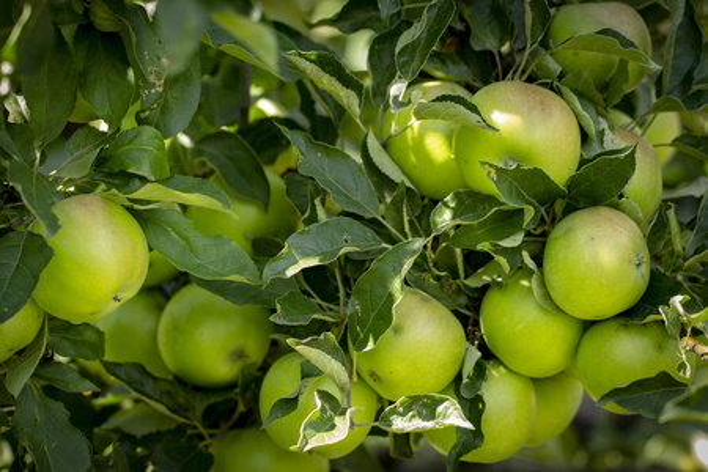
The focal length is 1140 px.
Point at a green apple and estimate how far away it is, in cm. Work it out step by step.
Position in the image: (518, 134)
Edges: (453, 145), (578, 125)
Span in pixels = √((578 - 453)² + (145 - 125)²) = 127 px
Physical span ≈ 7.4 cm
Depth = focal length · physical span / span in pixels = 1140 · 7.4 / 127 = 66.4 cm
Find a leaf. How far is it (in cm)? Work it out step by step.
Position in the image: (194, 247)
Edges: (132, 214), (257, 279)
Span in pixels = √((257 - 132)² + (279 - 214)²) = 141 px
Physical span ≈ 8.1 cm
Depth = focal length · physical span / span in pixels = 1140 · 8.1 / 141 = 65.5 cm
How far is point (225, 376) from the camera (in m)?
0.785
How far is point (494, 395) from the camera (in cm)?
69.8
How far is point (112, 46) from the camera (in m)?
0.689
